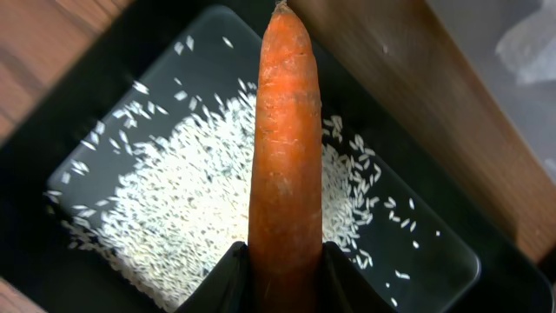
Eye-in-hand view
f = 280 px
Question: fingertips to the black tray near (66, 279) under 310 millimeters? Return a boolean.
Answer: true

